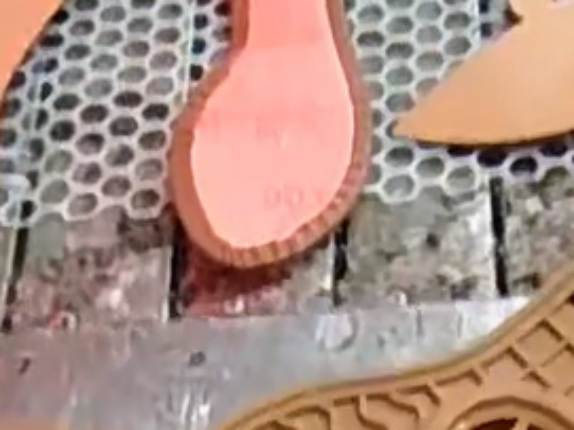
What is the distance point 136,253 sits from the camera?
1.747ft

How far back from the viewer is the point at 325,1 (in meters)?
0.58

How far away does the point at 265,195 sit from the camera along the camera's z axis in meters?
0.52

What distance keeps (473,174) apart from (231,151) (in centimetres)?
10.1

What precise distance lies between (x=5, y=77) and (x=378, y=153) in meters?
0.17

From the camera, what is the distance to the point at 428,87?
55.4 centimetres

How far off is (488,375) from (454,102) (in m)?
0.16

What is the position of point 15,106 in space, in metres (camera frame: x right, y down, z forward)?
(-0.115, -0.046, 0.573)

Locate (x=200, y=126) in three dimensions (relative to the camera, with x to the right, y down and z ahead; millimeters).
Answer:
(-35, -37, 544)

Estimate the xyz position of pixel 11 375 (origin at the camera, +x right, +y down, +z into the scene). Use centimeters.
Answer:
(-9.8, 5.9, 47.2)

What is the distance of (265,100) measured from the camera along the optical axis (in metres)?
0.55

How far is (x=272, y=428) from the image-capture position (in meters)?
0.43

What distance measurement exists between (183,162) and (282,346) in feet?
0.35

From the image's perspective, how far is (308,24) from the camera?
0.57 m

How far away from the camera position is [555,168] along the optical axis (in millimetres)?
511

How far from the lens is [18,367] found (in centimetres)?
47.4
